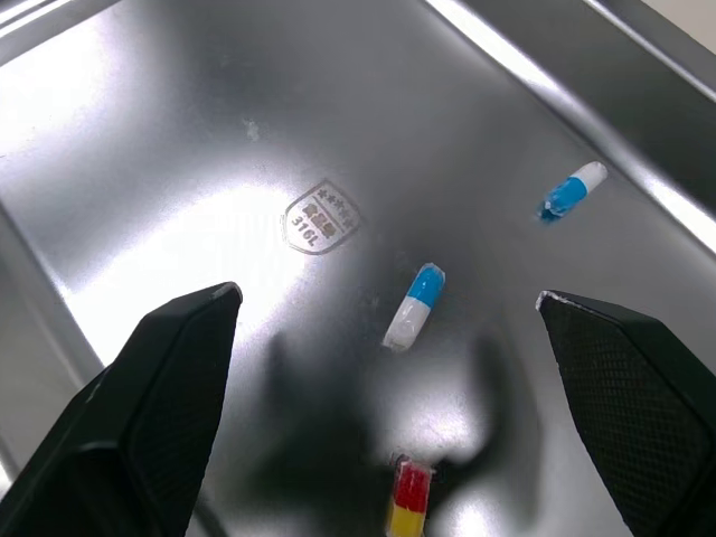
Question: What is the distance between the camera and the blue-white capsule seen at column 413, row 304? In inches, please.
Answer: 5.0

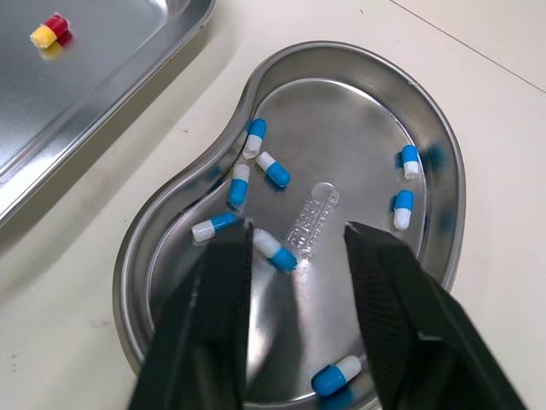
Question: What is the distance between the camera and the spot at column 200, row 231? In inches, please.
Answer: 5.5

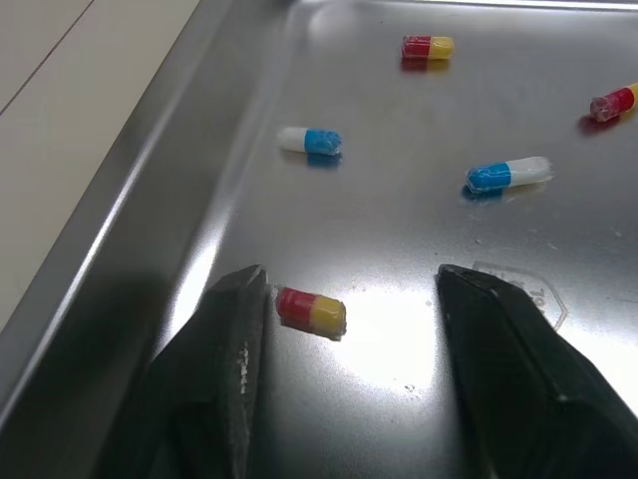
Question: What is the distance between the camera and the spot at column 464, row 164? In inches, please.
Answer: 5.0

